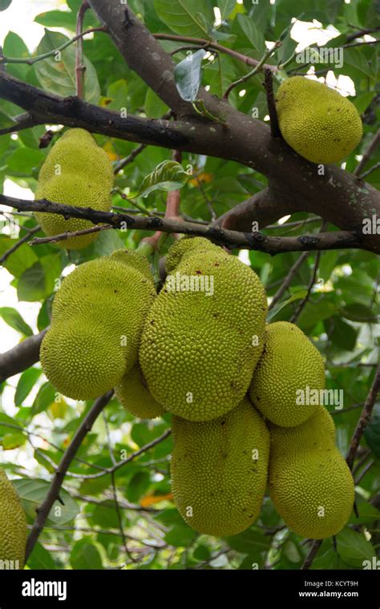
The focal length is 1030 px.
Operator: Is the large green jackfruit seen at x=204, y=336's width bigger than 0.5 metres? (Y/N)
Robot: N.
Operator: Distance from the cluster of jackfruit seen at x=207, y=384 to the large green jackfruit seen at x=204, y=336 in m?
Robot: I get 0.10 metres.
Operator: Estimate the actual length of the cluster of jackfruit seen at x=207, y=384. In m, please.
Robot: Maybe 0.76 metres.
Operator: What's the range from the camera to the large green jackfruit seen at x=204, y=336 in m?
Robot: Somewhere near 2.07 metres.
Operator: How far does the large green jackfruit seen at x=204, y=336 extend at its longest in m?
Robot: I'd put the large green jackfruit seen at x=204, y=336 at 0.35 metres.
